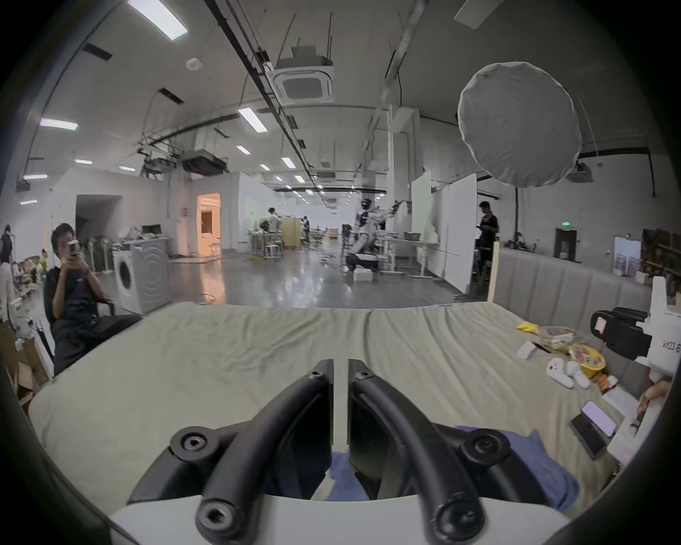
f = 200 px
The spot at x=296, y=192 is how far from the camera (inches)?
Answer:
279
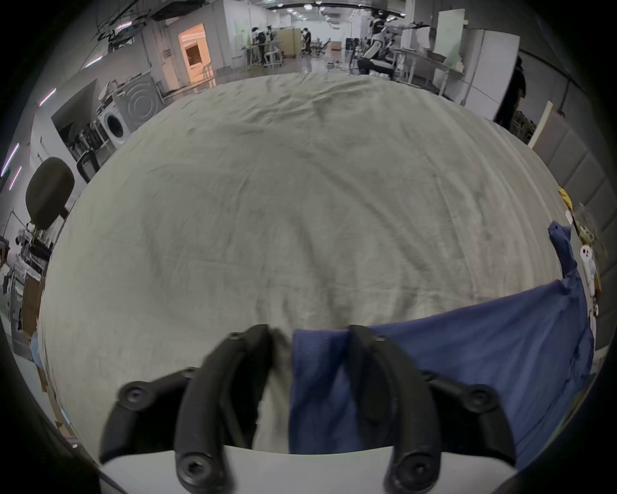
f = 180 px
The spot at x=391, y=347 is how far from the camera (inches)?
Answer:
3
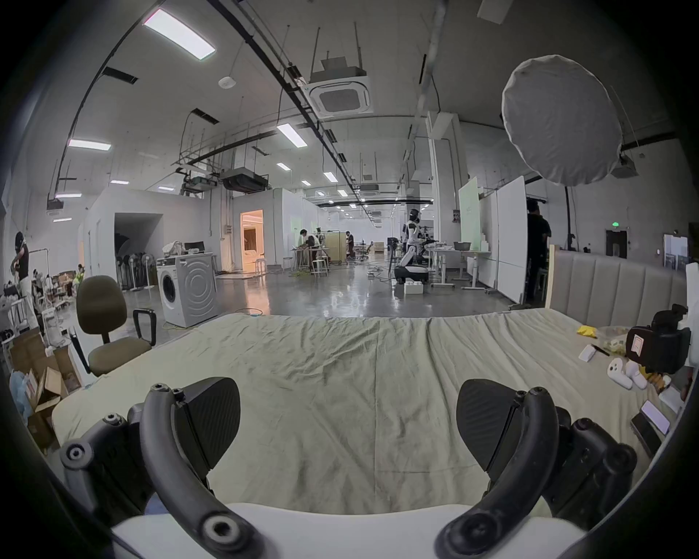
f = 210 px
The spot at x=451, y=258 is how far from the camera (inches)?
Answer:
198
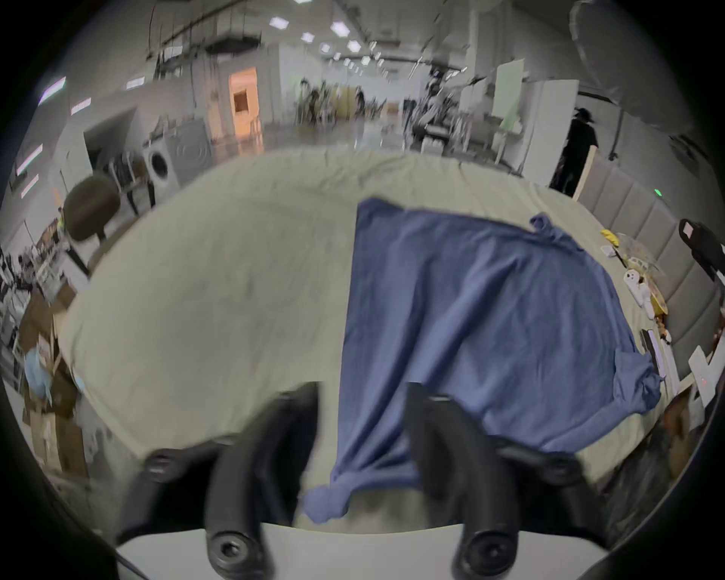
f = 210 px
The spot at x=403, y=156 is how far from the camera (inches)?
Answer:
29
